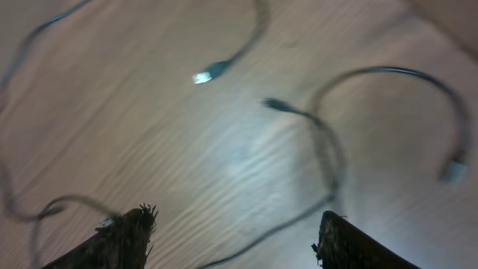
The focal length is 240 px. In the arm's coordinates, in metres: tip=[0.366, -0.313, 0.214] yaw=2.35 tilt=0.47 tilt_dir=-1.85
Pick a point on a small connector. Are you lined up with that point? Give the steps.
Small connector: pixel (216, 68)
Where the gripper would land: (279, 158)
Gap right in the image ≈ -0.083 m
Gap up in the image ≈ 0.118 m
Image right, in the arm's axes = (cos(yaw), sin(yaw)) = (cos(2.35), sin(2.35)) = (-0.703, 0.711)
Image up, in the arm's axes = (-sin(yaw), cos(yaw)) = (-0.711, -0.703)
Move = gap right · image right + gap up · image up = -0.083 · (-0.703, 0.711) + 0.118 · (-0.711, -0.703) = (-0.026, -0.142) m
New position = tip + move = (0.366, -0.313) + (-0.026, -0.142) = (0.340, -0.455) m
Distance to move = √((-0.026)² + (-0.142)²) = 0.144 m
Lined up (within 0.02 m)? 0.144 ≥ 0.02, so no
